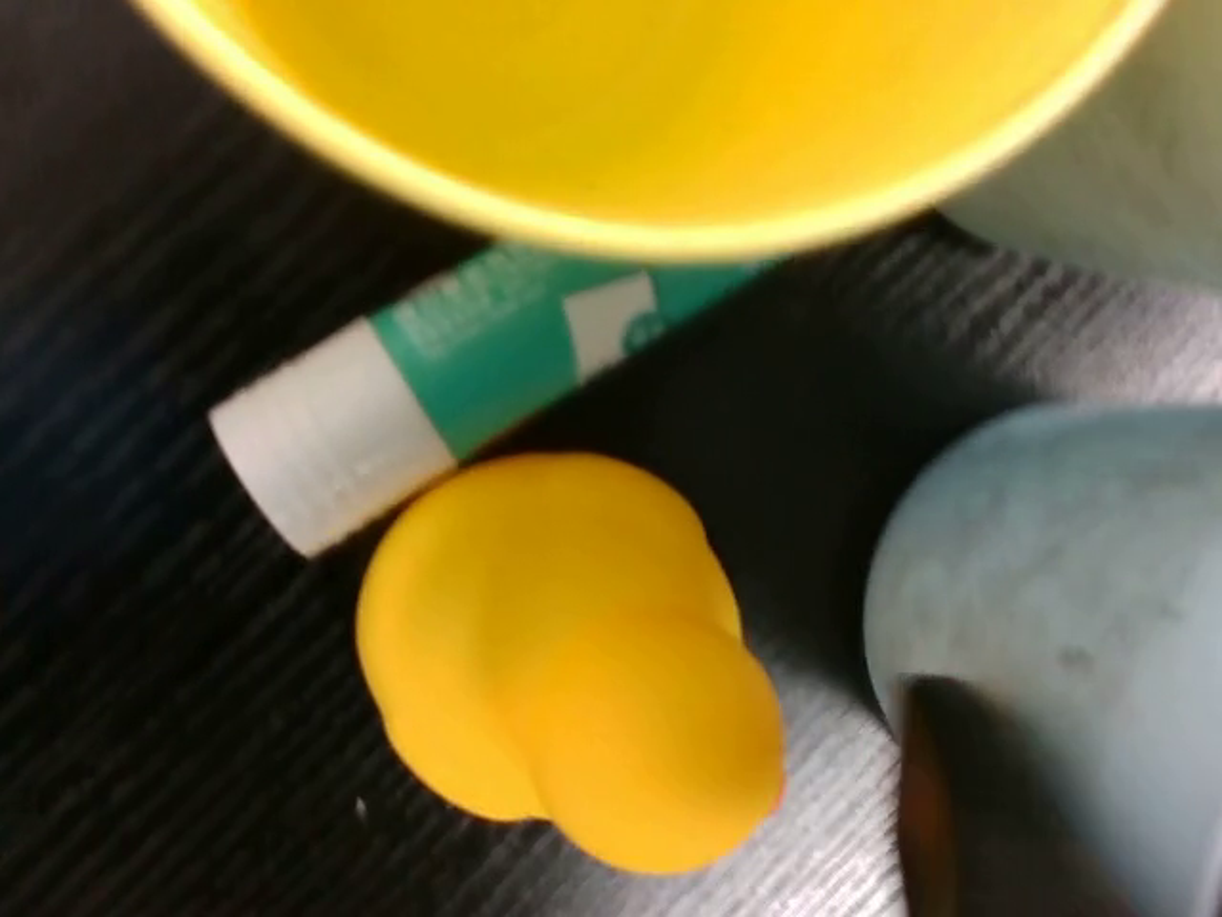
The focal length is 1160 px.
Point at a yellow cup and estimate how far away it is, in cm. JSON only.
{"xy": [650, 115], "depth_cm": 13.9}
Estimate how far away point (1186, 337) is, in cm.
17.2
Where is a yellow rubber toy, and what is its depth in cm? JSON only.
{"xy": [575, 660], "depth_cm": 12.0}
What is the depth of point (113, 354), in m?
0.141
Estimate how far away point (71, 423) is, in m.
0.141
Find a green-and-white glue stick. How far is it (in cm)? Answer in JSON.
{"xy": [480, 365], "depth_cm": 12.9}
